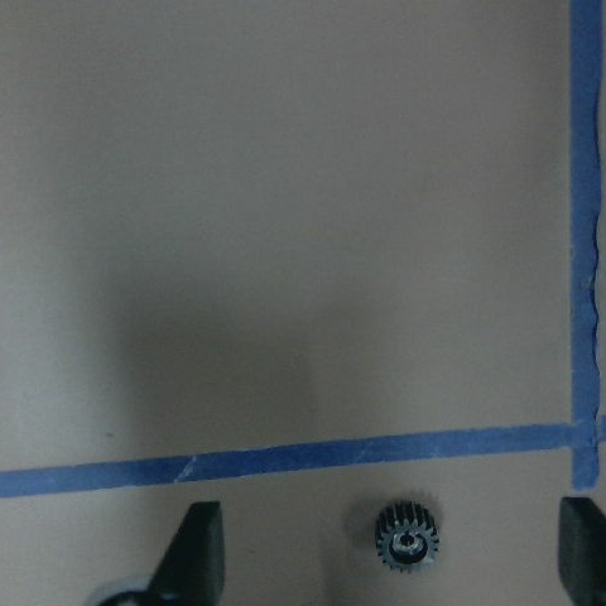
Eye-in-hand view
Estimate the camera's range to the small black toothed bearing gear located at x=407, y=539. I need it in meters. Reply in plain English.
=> Approximately 0.208 metres.
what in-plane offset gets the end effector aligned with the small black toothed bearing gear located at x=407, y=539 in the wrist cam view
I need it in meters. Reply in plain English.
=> Translate 0.010 metres to the right and 0.031 metres down.
